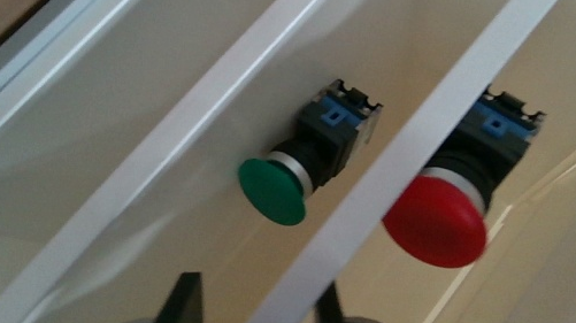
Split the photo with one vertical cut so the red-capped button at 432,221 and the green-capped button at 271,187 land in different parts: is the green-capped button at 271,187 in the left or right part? left
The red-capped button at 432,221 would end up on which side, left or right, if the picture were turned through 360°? right
